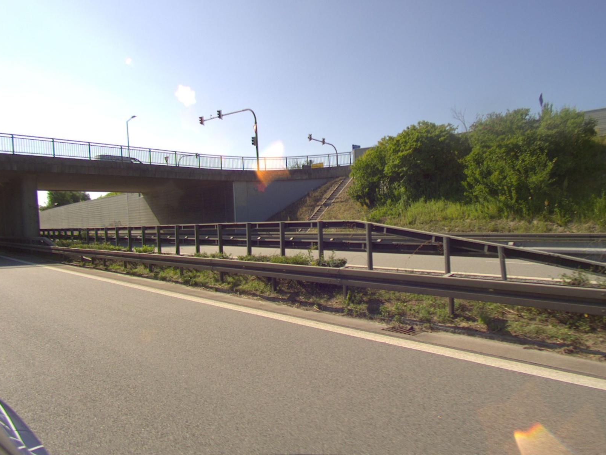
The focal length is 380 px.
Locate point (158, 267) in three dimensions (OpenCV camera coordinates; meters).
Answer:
(-4.99, 1.32, 13.05)

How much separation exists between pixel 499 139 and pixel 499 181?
2501mm

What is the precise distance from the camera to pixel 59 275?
44.5 feet

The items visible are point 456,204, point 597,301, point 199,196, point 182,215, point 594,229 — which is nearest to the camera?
point 597,301

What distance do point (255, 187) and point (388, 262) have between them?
26716mm

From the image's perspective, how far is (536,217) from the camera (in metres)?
19.3

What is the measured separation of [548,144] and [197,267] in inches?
750

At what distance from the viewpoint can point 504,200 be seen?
2059 centimetres

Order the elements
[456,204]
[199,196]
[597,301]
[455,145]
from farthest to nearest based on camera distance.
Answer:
[199,196] > [455,145] > [456,204] > [597,301]

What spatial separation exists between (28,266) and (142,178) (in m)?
12.8

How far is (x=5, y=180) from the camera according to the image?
90.8ft

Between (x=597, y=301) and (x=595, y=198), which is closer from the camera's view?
(x=597, y=301)

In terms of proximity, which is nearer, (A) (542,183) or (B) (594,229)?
(B) (594,229)

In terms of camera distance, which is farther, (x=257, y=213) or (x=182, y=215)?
(x=182, y=215)

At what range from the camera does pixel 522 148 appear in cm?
2014

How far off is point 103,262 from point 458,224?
722 inches

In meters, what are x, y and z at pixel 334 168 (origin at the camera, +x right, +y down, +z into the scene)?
(2.96, -5.36, 35.66)

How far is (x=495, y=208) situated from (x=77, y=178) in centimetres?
2824

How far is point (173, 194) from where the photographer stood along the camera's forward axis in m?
43.0

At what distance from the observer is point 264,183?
36239 mm

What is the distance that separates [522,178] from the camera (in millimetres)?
19856

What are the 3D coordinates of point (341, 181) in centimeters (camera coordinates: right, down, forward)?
(356, -411, 3446)

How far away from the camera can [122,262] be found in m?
13.8
